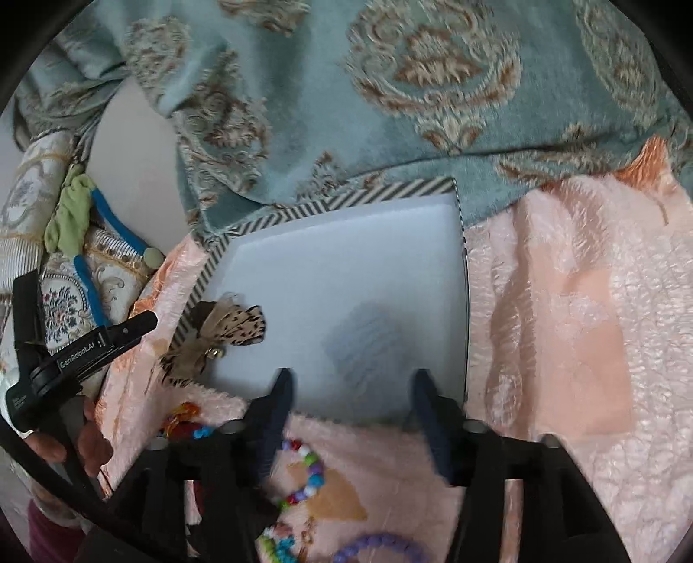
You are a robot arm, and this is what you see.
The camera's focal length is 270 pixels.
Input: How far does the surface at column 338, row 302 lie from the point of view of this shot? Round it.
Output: 25 centimetres
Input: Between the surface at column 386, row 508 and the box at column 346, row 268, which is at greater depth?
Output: The box at column 346, row 268
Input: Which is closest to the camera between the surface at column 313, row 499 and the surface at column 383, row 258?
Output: The surface at column 313, row 499
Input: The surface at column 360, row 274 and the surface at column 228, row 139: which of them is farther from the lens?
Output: The surface at column 228, row 139
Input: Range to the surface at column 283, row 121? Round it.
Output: 29 centimetres
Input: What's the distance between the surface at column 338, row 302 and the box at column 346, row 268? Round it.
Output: 4 centimetres
